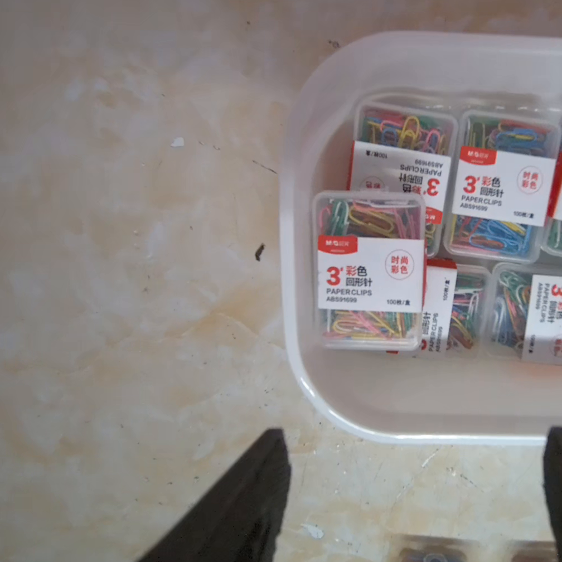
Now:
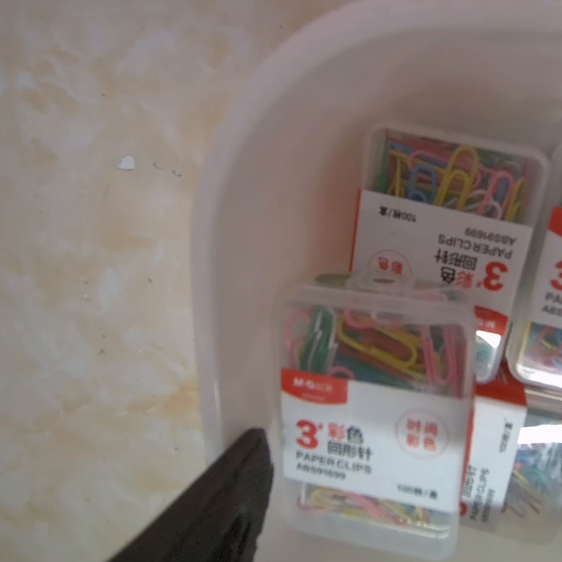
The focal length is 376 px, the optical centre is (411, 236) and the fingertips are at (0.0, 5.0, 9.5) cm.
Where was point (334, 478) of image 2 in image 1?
[349, 302]
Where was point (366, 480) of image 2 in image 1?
[368, 300]
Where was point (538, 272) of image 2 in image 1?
[456, 184]
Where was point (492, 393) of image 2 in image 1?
[436, 263]
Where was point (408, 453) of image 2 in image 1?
[392, 277]
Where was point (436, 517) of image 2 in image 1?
[409, 323]
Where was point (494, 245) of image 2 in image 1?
[431, 168]
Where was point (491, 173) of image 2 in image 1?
[427, 132]
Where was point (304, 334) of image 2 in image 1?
[329, 217]
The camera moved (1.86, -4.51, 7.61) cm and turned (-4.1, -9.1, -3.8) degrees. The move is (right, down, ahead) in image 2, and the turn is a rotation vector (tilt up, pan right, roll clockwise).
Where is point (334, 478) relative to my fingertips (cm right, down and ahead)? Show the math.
Match in image 1: (349, 302)
Lens distortion: small
With the camera's turn undone = (349, 302) rotated by (4.1, 9.1, 3.8) degrees = (406, 272)
Parallax in y = 272 - 478 = -206 px
Pixels from centre = 272 - 236 = 36 px
Depth = (focal length × move down - pixels from centre × move ahead) / parallax = (376 × (-4.51) - 36 × 7.61) / (-206) = (-1695.76 - 273.96) / (-206) = -1969.72 / (-206) = 9.6 cm
Right of the camera ≈ -2.0 cm
Down from the camera ≈ 5.8 cm
From the fingertips = (right, down, depth) - fingertips = (-2.0, 5.8, 9.6) - (0.0, 5.0, 9.5) = (-2.0, 0.8, 0.1) cm
Between the fingers? yes
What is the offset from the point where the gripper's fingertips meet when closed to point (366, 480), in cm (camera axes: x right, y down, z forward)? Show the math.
Match in image 1: (368, 300)
Lens distortion: small
With the camera's turn undone = (368, 300) rotated by (4.1, 9.1, 3.8) degrees = (425, 271)
Parallax in y = 271 - 480 = -209 px
Pixels from centre = 271 - 236 = 35 px
Depth = (focal length × move down - pixels from centre × move ahead) / parallax = (376 × (-4.51) - 35 × 7.61) / (-209) = (-1695.76 - 266.35) / (-209) = -1962.11 / (-209) = 9.4 cm
Right of the camera ≈ -1.2 cm
Down from the camera ≈ 5.8 cm
From the fingertips = (right, down, depth) - fingertips = (-1.2, 5.8, 9.4) - (0.0, 5.0, 9.5) = (-1.2, 0.8, -0.1) cm
Between the fingers? yes
